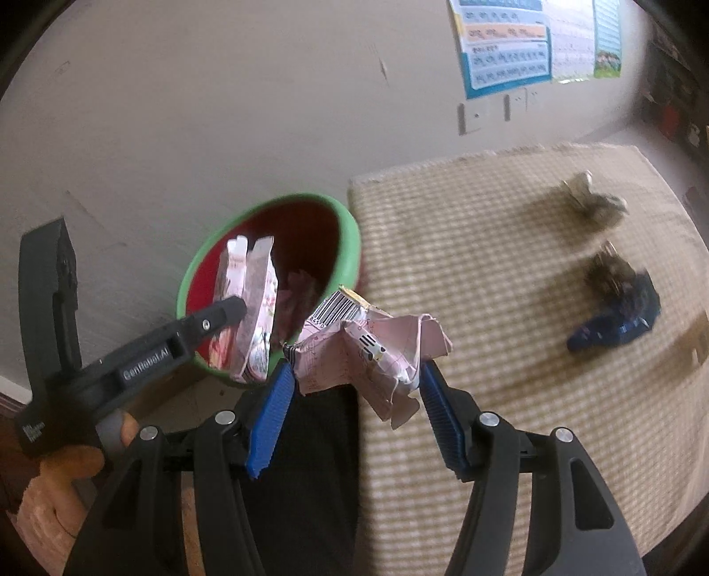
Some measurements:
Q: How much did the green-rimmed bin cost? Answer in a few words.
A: Can't tell from the photo.
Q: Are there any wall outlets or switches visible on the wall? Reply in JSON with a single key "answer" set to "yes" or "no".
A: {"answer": "yes"}
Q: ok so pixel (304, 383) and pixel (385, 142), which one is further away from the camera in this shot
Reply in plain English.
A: It's pixel (385, 142).
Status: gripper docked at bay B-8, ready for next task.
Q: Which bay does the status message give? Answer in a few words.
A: Bay B-8.
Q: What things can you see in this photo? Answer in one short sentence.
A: I can see a black gripper with blue pads, crumpled wrappers, a green-rimmed bin, a table with a checked cloth, and papers on the wall.
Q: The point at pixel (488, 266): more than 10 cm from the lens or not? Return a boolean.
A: true
